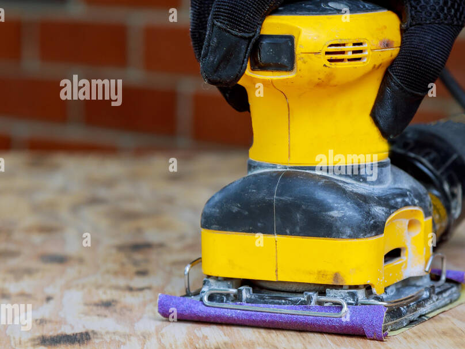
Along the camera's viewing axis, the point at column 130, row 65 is 141.4 centimeters out.
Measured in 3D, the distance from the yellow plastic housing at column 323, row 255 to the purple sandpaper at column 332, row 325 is 3.5 centimeters.
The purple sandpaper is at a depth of 69.9 centimeters.
